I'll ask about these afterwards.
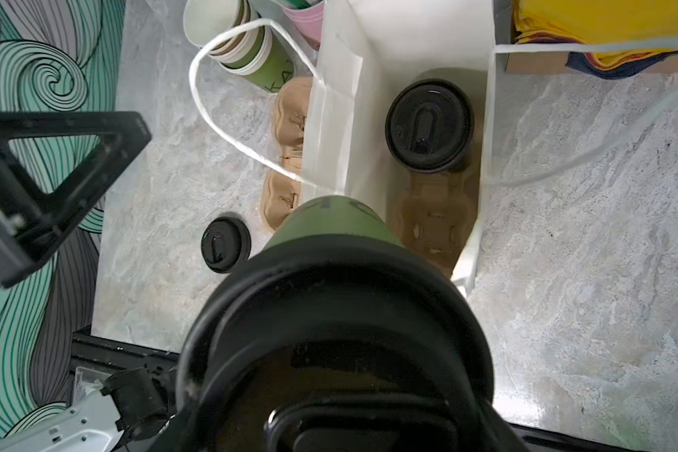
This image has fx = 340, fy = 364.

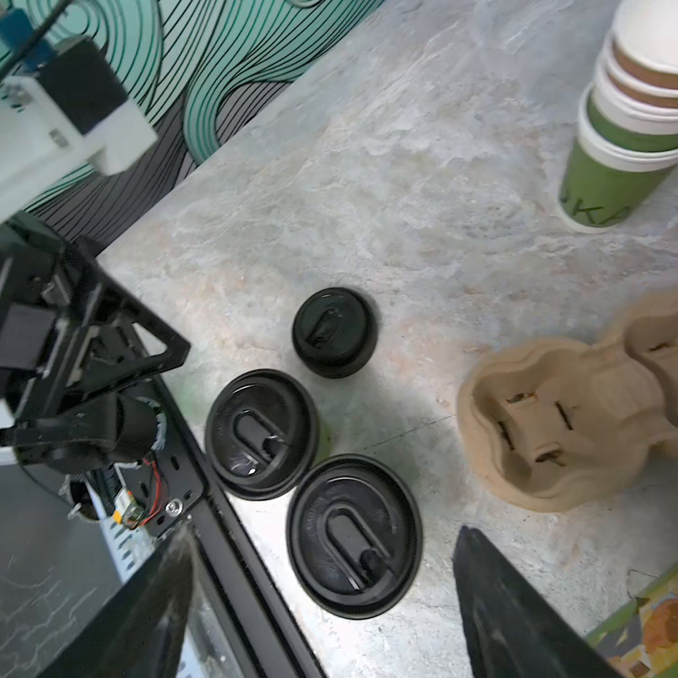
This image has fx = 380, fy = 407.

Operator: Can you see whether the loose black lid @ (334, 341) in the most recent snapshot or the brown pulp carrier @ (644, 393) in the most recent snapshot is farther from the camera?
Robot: loose black lid
